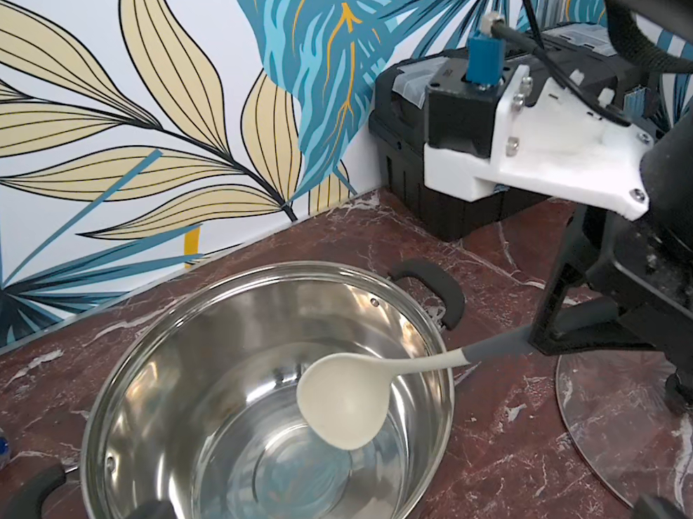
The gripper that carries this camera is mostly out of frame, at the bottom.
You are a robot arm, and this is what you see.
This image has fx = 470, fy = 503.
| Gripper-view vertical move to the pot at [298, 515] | down |
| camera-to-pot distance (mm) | 394 |
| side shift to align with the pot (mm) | left by 87 |
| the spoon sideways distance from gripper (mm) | left by 46 |
